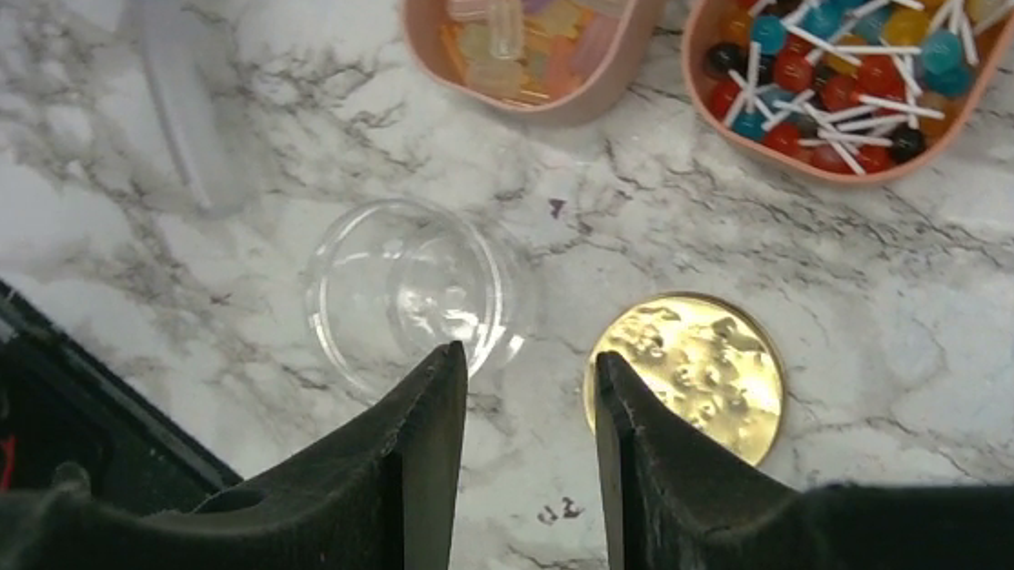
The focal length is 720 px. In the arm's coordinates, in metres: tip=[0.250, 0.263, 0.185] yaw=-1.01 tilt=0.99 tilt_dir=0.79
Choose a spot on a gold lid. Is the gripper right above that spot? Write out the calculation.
Gold lid: at (709, 363)
Where the gripper would land: (671, 345)
Error right in the picture ≈ 0.015 m
Error up in the picture ≈ -0.007 m
Picture right, in the arm's axes = (cos(yaw), sin(yaw)) = (cos(-1.01), sin(-1.01)) = (0.532, -0.847)
Picture up, in the arm's axes = (-sin(yaw), cos(yaw)) = (0.847, 0.532)
Move = error right * picture right + error up * picture up = 0.015 * (0.532, -0.847) + (-0.007) * (0.847, 0.532) = (0.002, -0.016) m
New position = tip + move = (0.250, 0.263) + (0.002, -0.016) = (0.252, 0.247) m
Length of the move = sqrt(0.002^2 + (-0.016)^2) = 0.016 m
Lined up (within 0.02 m)? 0.016 < 0.02, so yes
